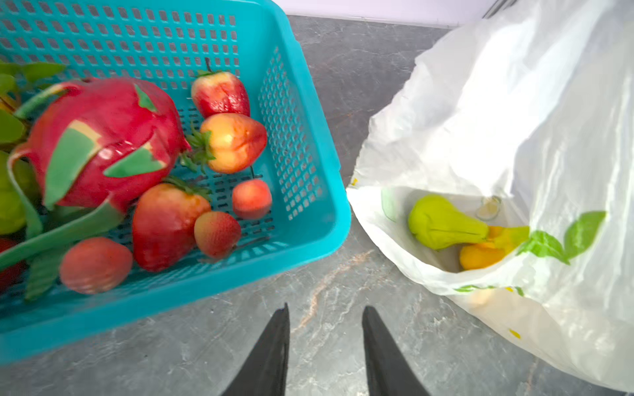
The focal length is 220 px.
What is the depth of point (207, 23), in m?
0.233
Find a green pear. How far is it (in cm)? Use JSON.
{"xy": [441, 227], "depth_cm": 27.1}
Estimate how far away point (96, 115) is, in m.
0.158
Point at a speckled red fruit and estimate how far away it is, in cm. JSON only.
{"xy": [95, 267], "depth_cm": 16.9}
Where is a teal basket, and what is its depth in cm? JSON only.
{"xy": [155, 42], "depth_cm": 23.1}
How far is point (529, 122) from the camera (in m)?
0.160
